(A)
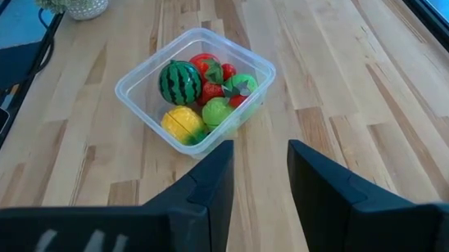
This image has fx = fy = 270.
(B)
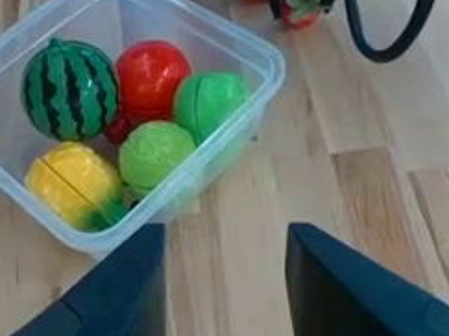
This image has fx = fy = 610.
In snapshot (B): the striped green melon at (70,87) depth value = 37.2 cm
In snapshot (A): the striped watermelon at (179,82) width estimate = 5.7 cm
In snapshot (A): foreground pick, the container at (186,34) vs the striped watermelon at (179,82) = the striped watermelon
